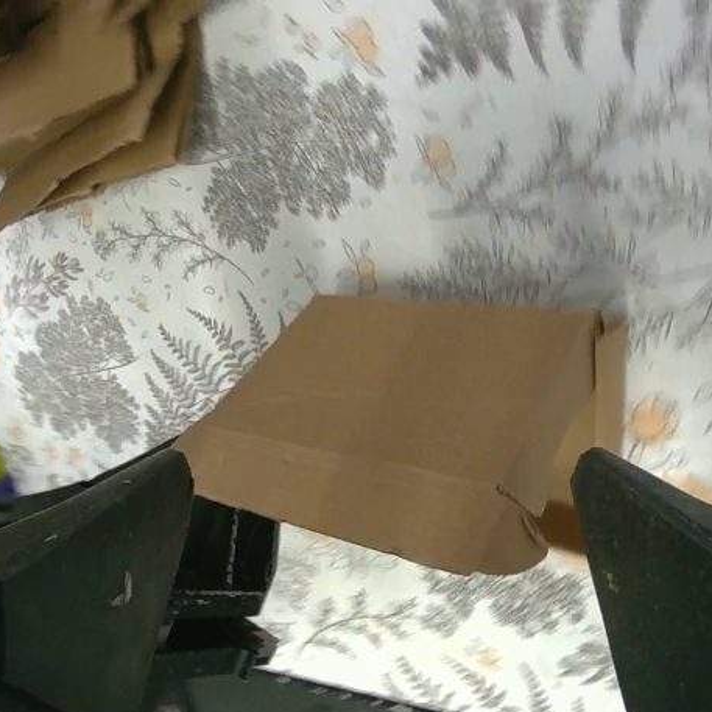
| fingers to the paper box seen at (380, 437) forward along the gripper's pointing direction | 0.041 metres |
